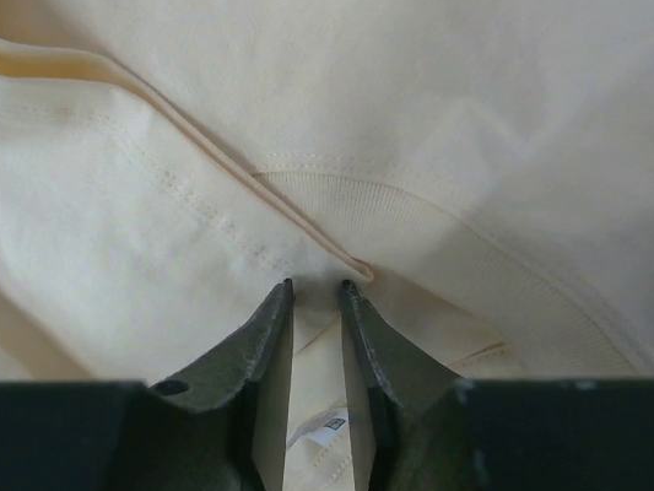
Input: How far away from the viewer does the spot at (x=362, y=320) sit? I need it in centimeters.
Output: roughly 11.3 centimeters
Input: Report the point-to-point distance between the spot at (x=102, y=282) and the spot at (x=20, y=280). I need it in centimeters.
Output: roughly 3.9 centimeters
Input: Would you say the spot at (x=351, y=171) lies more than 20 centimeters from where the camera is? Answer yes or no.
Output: no
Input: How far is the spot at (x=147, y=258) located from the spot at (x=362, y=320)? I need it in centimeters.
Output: roughly 8.7 centimeters
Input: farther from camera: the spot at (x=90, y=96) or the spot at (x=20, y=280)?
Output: the spot at (x=20, y=280)
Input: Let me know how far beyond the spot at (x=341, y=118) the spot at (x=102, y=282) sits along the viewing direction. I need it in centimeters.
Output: roughly 4.1 centimeters
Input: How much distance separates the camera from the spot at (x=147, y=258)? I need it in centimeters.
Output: roughly 16.4 centimeters
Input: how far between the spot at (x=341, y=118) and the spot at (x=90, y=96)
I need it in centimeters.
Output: roughly 8.0 centimeters
